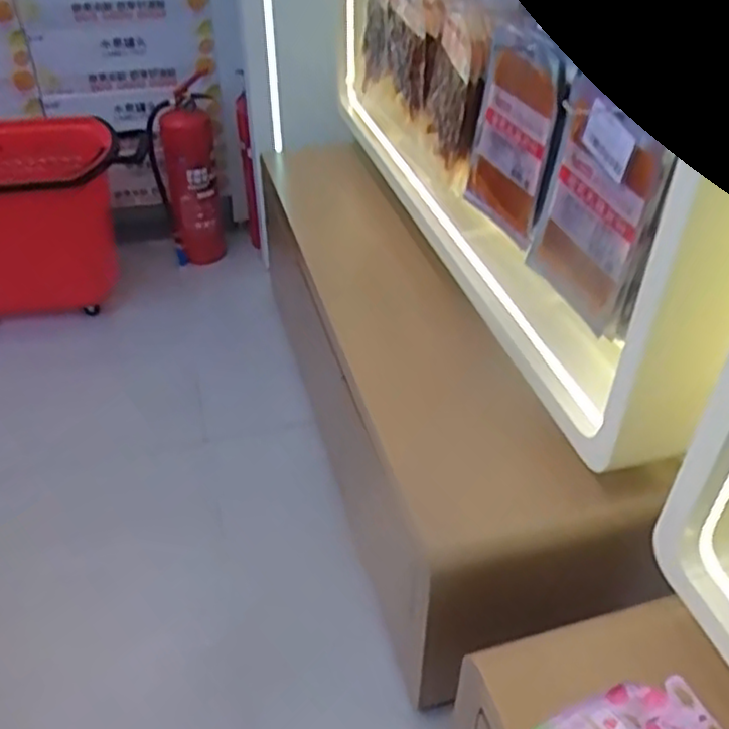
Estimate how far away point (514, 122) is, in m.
0.987
